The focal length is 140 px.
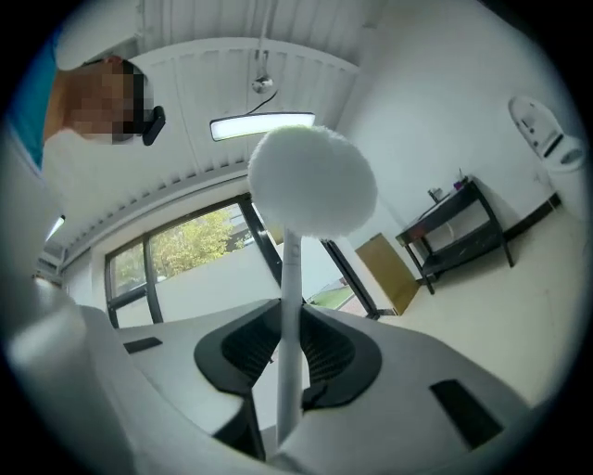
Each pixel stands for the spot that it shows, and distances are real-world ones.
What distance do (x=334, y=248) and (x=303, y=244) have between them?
46.6 cm

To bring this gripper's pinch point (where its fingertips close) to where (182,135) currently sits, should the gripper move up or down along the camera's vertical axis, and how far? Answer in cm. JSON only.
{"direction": "up", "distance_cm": 118.9}

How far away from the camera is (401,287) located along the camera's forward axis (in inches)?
59.59

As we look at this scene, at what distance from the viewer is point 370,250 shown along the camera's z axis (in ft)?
5.618

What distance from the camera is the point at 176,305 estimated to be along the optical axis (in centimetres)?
133.8

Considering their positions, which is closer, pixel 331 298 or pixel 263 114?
pixel 263 114

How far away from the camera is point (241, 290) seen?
1.600 m

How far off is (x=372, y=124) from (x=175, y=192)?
278.9 centimetres

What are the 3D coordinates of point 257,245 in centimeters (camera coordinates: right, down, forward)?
(-51.9, 16.4, 189.9)

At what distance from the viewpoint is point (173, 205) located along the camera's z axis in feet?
5.115

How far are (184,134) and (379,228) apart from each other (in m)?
2.858

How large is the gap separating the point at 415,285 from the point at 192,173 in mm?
3511

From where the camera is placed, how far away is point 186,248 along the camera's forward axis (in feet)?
5.532

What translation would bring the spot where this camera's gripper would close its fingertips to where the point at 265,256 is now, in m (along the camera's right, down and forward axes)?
(-0.378, 0.250, 1.709)

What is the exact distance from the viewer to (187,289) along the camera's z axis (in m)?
1.460

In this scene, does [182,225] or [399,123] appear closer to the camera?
[399,123]

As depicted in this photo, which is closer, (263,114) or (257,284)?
(263,114)

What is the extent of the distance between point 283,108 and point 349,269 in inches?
94.60

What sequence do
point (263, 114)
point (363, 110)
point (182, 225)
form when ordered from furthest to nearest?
1. point (182, 225)
2. point (363, 110)
3. point (263, 114)

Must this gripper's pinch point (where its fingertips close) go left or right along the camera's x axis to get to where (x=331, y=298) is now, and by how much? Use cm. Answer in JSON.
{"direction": "right", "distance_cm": 48.9}

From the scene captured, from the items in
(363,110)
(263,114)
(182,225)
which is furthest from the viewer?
(182,225)

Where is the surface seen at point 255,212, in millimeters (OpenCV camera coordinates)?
(-600, -314, 2084)

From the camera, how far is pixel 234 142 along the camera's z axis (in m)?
1.631

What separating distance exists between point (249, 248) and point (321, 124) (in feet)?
7.613

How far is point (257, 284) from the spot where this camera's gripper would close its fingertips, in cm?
173.1

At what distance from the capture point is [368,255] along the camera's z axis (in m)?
1.674

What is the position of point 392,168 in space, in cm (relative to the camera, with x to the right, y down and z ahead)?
(128.8, -85.9, 153.7)
